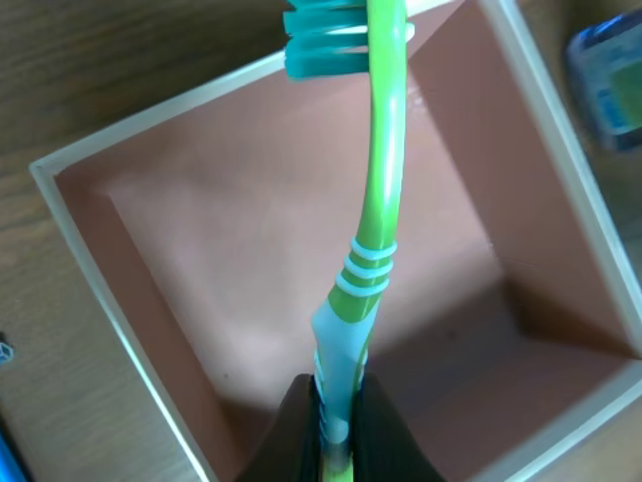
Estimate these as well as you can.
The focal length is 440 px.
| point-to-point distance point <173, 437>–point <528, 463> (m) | 0.177 |
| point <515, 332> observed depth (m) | 0.276 |
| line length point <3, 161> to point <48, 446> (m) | 0.147 |
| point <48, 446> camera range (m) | 0.222 |
